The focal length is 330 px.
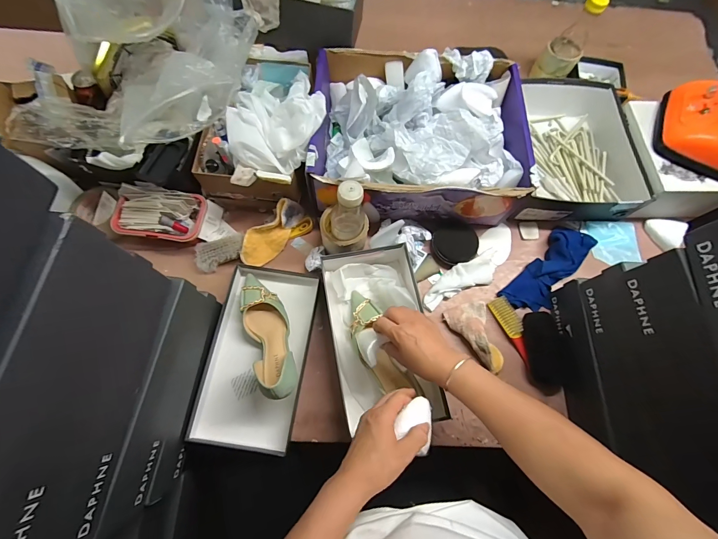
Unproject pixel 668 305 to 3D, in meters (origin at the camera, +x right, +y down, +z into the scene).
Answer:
(0.371, 0.043, 0.391)

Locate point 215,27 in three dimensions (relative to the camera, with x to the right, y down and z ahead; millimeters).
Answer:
(-264, -446, 602)

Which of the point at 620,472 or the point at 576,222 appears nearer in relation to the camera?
the point at 620,472

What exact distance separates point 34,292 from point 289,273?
0.405 metres

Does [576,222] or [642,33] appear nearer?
[576,222]

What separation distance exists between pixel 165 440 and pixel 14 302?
1.032 feet

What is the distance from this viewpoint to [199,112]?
1.969 ft

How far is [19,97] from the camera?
60.1cm

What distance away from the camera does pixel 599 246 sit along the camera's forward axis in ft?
2.253

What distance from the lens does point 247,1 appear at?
613 millimetres

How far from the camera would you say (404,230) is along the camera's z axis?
0.649 metres

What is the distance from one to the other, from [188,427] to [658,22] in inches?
56.35

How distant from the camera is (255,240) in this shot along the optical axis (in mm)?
635

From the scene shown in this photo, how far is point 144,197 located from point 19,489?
50.1 centimetres

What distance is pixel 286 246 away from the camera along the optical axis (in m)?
0.661

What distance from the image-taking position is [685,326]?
0.371 meters

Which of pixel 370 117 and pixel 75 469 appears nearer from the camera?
pixel 75 469

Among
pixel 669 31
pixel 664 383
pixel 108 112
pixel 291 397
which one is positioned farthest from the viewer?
pixel 669 31

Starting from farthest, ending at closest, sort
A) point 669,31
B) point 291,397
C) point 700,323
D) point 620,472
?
1. point 669,31
2. point 291,397
3. point 700,323
4. point 620,472

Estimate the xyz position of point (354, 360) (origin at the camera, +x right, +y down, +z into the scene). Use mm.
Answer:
(-9, 163, 584)

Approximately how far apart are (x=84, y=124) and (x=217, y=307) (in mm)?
404

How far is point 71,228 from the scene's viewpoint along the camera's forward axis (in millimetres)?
270

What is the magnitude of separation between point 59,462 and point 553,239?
31.43 inches
